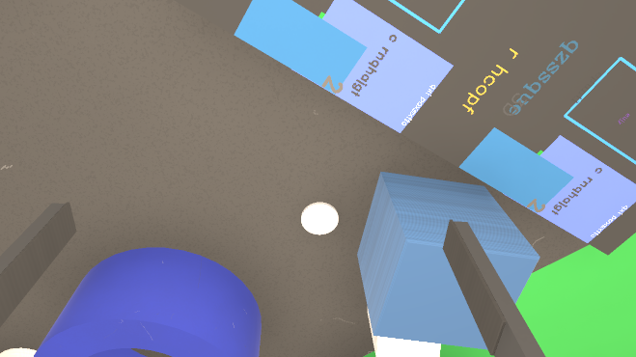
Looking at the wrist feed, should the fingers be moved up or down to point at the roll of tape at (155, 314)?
Down.

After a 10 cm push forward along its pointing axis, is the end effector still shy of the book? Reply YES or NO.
NO.

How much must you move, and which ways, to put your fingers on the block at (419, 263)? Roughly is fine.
6 cm to the right; 4 cm down; 3 cm forward.

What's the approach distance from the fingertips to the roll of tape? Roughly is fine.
Approx. 4 cm.

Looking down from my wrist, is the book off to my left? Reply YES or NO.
NO.

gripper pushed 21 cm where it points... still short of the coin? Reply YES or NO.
NO.

